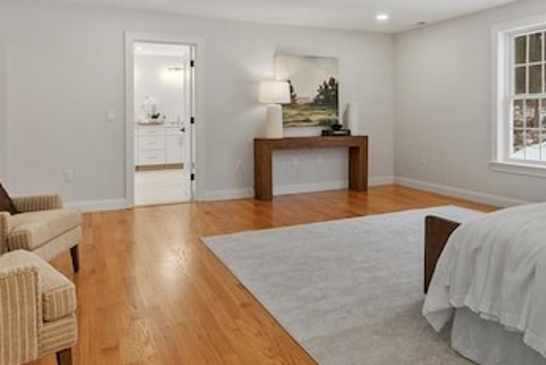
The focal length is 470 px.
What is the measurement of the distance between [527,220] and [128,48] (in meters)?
4.92

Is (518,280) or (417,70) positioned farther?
(417,70)

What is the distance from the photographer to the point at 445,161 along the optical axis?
6182mm

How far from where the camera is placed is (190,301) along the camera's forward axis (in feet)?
9.83

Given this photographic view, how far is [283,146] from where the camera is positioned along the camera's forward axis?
242 inches

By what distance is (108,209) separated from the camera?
5.75 meters

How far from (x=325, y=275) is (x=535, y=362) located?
1572mm

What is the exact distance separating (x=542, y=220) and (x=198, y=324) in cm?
182

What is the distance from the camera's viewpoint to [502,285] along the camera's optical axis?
1.90 metres

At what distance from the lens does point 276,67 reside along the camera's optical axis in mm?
6352

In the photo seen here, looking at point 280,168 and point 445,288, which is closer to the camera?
point 445,288

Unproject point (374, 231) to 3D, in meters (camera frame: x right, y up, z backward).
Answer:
(0.96, -0.45, -4.35)

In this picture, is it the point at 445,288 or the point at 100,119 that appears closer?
the point at 445,288

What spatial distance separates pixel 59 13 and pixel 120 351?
14.1 feet

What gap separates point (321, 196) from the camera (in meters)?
6.36

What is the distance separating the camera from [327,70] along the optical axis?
667 centimetres

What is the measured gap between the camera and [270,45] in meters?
6.30

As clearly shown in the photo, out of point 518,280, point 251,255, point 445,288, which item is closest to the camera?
point 518,280

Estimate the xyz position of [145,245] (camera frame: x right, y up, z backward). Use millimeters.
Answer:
(-1066, -519, -4219)

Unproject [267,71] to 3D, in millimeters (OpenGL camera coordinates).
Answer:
(-63, 1529, -6330)

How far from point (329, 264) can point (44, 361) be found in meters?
1.85

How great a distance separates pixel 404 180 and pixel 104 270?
480cm

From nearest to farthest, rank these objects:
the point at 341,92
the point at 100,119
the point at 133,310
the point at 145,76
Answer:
1. the point at 133,310
2. the point at 100,119
3. the point at 341,92
4. the point at 145,76
